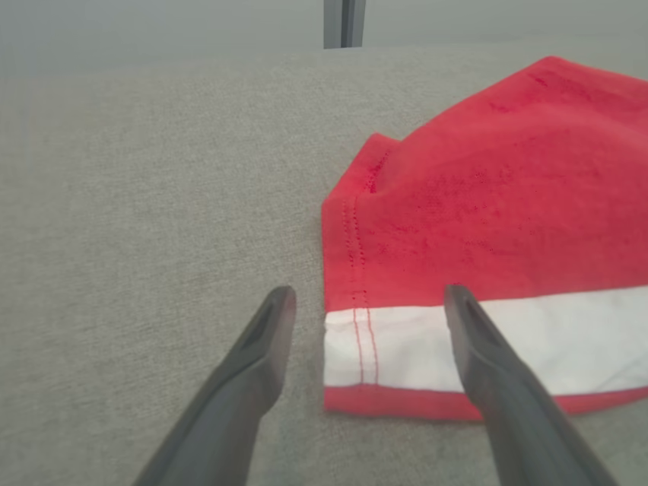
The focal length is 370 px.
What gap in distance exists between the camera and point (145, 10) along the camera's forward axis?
545 millimetres

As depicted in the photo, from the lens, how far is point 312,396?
13.0 centimetres

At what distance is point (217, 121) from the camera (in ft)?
0.804

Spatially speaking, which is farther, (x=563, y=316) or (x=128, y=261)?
(x=128, y=261)

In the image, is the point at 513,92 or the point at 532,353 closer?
the point at 532,353

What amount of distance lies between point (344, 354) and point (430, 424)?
41mm

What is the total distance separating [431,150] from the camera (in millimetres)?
155

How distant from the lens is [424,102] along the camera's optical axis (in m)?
0.266

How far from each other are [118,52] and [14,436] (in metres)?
0.597

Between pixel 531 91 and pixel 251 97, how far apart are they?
183 mm

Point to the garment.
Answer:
(575, 201)

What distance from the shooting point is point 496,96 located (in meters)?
0.162

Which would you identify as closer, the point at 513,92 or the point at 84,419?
the point at 84,419

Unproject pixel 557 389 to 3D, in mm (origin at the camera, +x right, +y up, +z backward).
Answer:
(74, -47, -111)

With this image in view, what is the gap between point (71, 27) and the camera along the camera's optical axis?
54.2 cm

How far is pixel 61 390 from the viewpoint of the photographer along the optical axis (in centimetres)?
13.4

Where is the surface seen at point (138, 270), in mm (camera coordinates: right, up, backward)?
(-75, -11, -164)

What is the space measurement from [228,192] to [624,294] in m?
0.176
